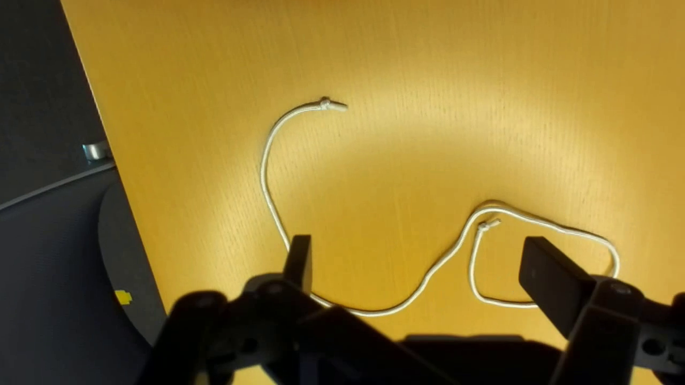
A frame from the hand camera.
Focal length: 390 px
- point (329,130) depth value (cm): 44.6
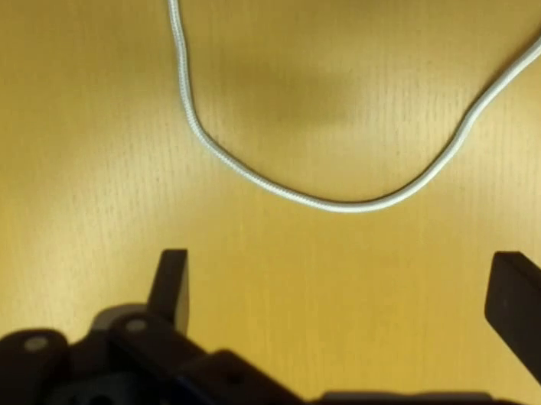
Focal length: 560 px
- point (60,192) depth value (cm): 36.4
